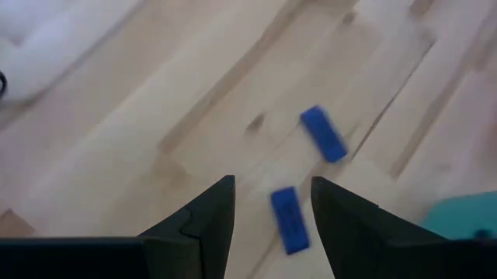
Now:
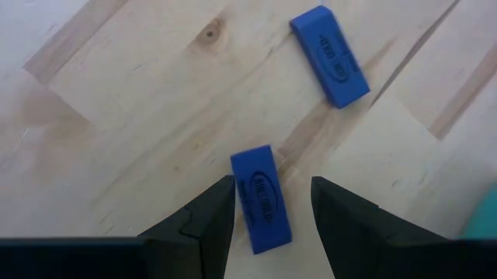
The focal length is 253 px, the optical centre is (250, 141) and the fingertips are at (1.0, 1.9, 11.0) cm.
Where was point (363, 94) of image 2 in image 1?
[345, 155]
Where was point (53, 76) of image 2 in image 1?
[173, 150]
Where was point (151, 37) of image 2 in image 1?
[224, 127]
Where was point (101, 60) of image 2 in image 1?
[198, 140]
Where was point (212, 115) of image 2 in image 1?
[258, 170]
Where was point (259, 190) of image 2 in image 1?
[289, 214]
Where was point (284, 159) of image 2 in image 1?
[302, 194]
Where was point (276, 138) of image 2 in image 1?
[296, 182]
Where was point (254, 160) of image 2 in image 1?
[284, 195]
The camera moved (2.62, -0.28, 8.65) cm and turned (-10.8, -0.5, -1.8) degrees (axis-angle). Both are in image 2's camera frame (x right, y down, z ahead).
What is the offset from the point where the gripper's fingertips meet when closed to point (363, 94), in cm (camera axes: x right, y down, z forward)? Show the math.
Match in image 1: (345, 155)
Lens distortion: small
With the camera's turn undone = (345, 155) rotated by (10.8, 0.5, 1.8) degrees = (348, 110)
Disparity in y = 110 - 94 = 16 px
Pixels from centre = 110 - 141 = -31 px
Depth = (focal length * move down - pixels from centre * move ahead) / disparity = (253 * (-0.28) - (-31) * 8.65) / 16 = (-70.84 - (-268.15)) / 16 = 197.31 / 16 = 12.3 cm
Right of the camera = (x - centre x) * depth / focal length = (363 - 250) * 12.3 / 253 = 5.5 cm
Down from the camera = (y - centre y) * depth / focal length = (94 - 141) * 12.3 / 253 = -2.3 cm
Offset = (right, down, depth) - fingertips = (5.5, -2.3, 12.3) - (1.0, 1.9, 11.0) = (4.5, -4.2, 1.3) cm
Is that point where the fingertips would close? no
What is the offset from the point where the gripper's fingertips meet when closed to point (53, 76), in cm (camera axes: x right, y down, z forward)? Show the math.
Match in image 1: (173, 150)
Lens distortion: small
With the camera's turn undone = (173, 150) rotated by (10.8, 0.5, 1.8) degrees = (175, 100)
Disparity in x = 175 - 53 = 122 px
Pixels from centre = 175 - 250 = -75 px
Depth = (focal length * move right - pixels from centre * move ahead) / disparity = (253 * 2.62 - (-75) * 8.65) / 122 = (662.86 - (-648.75)) / 122 = 1311.61 / 122 = 10.8 cm
Right of the camera ≈ -8.6 cm
Down from the camera ≈ -2.8 cm
Offset = (right, down, depth) - fingertips = (-8.6, -2.8, 10.8) - (1.0, 1.9, 11.0) = (-9.6, -4.7, -0.2) cm
Is that point where the fingertips would close? no
